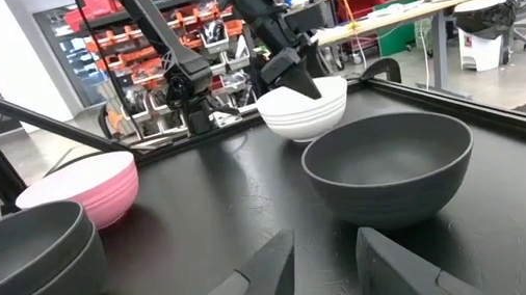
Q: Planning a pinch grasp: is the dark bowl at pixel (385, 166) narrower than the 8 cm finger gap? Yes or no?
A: No
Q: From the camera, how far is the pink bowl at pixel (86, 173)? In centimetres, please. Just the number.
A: 49.9
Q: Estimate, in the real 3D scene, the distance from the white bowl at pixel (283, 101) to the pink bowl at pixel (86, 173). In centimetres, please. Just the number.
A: 32.6
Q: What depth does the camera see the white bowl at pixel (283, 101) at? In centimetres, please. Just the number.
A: 57.4
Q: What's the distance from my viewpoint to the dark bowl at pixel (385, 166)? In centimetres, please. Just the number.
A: 36.5
